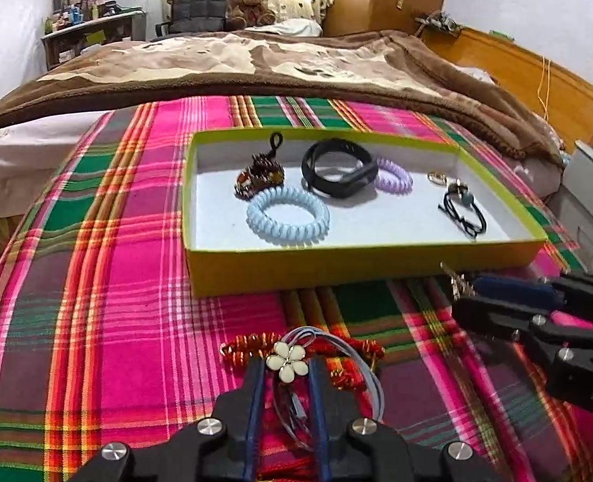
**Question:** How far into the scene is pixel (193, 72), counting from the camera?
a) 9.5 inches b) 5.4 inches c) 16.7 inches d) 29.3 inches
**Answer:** d) 29.3 inches

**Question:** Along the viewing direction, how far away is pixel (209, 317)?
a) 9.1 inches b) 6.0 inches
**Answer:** b) 6.0 inches

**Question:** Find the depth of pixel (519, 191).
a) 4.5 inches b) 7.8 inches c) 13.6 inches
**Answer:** c) 13.6 inches

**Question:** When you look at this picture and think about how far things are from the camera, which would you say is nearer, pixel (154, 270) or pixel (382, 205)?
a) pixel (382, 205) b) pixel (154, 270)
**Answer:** b) pixel (154, 270)

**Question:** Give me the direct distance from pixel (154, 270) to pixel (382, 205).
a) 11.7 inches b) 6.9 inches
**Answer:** b) 6.9 inches

